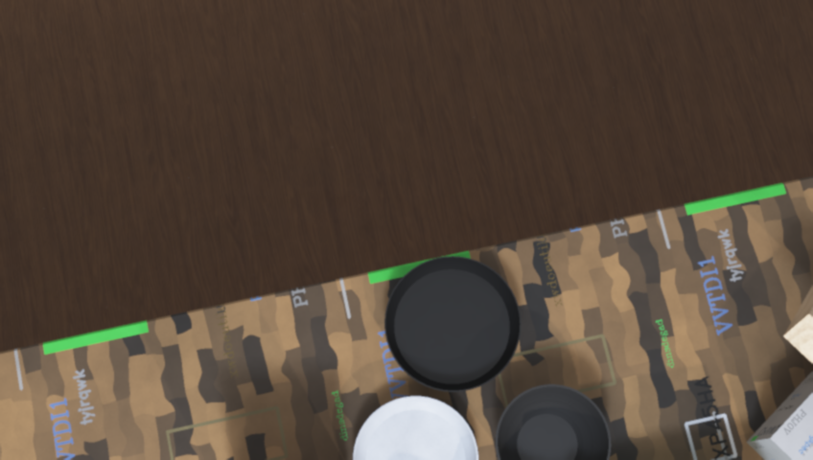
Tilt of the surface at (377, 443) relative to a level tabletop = 0°
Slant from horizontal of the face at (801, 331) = 42°
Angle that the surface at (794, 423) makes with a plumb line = 89°
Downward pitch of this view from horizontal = 78°
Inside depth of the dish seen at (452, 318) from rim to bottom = 18mm
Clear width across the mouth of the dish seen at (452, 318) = 112mm
